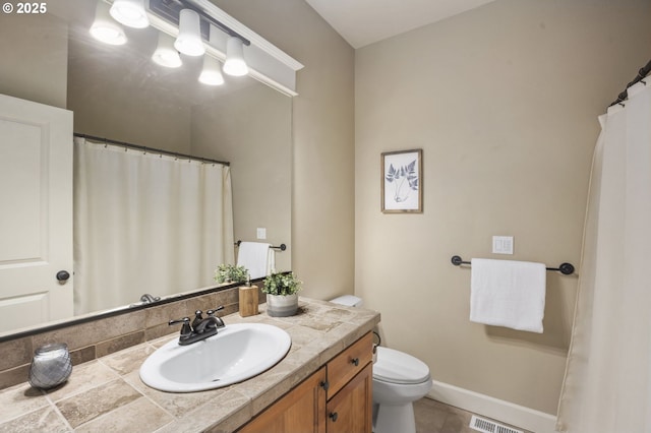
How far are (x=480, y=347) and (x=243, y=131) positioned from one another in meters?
1.97

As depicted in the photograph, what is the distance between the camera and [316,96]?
2.01m

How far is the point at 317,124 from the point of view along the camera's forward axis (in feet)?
6.61

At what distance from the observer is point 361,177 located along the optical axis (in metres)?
2.38

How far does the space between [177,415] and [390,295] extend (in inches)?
70.3

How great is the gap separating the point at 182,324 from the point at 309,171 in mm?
1148

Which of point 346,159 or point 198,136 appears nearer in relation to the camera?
point 198,136

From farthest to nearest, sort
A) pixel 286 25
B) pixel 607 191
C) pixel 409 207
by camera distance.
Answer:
pixel 409 207
pixel 286 25
pixel 607 191

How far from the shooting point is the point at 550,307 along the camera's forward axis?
1747 mm

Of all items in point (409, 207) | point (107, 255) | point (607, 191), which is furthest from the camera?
point (409, 207)

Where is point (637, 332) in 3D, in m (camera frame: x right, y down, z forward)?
(1.14, 0.43, 1.10)

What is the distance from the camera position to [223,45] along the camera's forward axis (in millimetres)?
1396

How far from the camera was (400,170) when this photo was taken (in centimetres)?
220

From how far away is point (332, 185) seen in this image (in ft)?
7.06

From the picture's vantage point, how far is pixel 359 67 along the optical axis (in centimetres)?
239

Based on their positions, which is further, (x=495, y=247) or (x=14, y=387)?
(x=495, y=247)

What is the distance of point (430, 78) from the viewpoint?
2.09 m

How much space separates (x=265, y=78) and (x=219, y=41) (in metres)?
0.30

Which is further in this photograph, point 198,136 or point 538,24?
point 538,24

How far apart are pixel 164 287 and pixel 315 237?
996 mm

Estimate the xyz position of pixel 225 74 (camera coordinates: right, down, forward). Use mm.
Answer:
(-493, -698, 1477)

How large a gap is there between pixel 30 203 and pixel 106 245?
248 millimetres

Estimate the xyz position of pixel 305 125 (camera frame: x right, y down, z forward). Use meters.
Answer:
(-0.13, -0.58, 1.91)
